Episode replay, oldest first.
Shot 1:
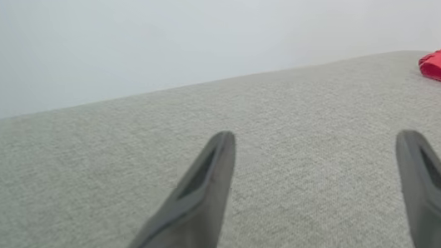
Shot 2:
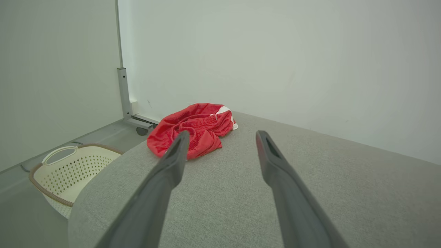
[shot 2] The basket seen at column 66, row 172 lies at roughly 0.604 m from the camera.
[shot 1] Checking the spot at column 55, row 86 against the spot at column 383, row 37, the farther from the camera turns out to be the spot at column 383, row 37.
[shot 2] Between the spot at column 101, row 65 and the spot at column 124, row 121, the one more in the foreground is the spot at column 101, row 65.
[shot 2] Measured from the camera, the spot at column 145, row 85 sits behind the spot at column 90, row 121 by 0.153 m.
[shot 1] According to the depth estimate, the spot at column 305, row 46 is 0.584 m from the camera.
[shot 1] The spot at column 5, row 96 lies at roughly 0.441 m from the camera.
